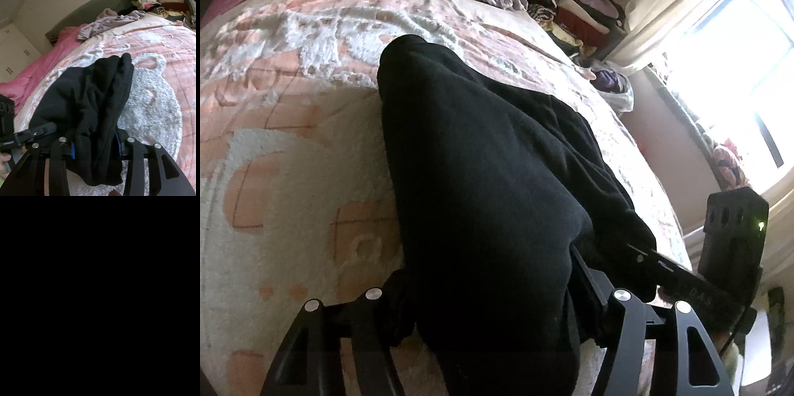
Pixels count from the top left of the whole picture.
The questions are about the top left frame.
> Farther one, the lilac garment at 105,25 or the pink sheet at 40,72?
The pink sheet is the more distant one.
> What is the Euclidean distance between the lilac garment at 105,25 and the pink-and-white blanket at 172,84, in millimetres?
Straight line: 836 mm.
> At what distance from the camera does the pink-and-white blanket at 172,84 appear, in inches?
I'd say 4.7 in.
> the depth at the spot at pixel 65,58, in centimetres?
It's 75.1 cm away.
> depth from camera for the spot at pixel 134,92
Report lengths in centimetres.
It's roughly 15.9 cm from the lens.
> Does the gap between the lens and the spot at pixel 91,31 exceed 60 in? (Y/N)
N
